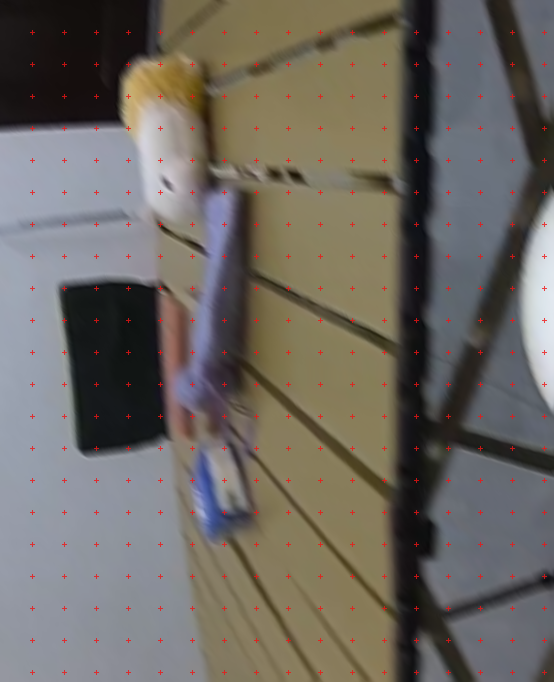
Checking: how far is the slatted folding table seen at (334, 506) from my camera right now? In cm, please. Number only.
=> 34.5
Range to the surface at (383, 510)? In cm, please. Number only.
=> 28.9
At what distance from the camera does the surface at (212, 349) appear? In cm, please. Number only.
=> 44.5
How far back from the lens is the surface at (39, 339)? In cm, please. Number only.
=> 190.1
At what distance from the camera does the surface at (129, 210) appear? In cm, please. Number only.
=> 188.9
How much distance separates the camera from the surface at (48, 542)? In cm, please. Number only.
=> 203.4
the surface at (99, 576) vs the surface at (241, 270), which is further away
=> surface at (99, 576)
